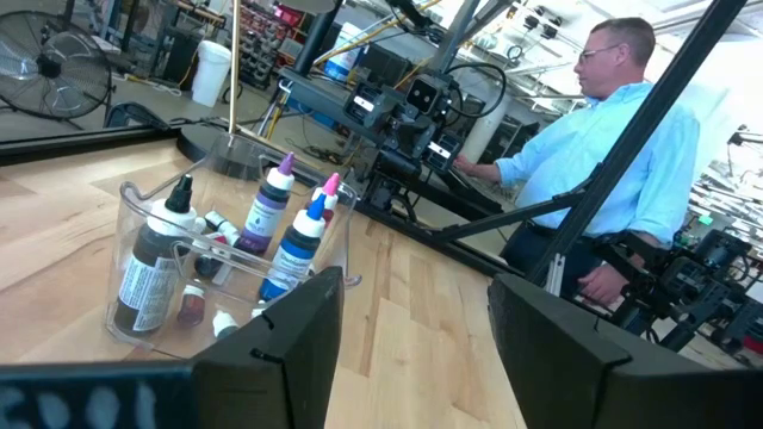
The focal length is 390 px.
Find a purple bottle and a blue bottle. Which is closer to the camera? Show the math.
Purple bottle: at (271, 198), depth ≈ 42.5 cm
Blue bottle: at (301, 242), depth ≈ 34.7 cm
Depths: 34.7 < 42.5
Closer to the camera: blue bottle
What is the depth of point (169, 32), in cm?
276.1
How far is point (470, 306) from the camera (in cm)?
55.9
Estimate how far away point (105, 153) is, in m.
0.466
